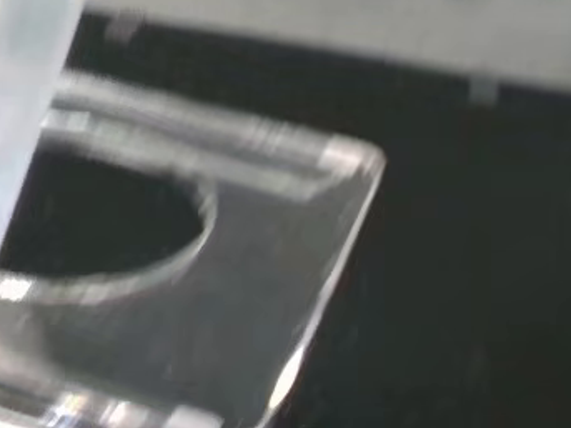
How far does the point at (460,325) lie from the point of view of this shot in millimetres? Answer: 457 mm, roughly.
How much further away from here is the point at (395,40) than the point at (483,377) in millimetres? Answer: The point at (395,40) sits 645 mm further back.
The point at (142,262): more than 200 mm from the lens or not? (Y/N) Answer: Y
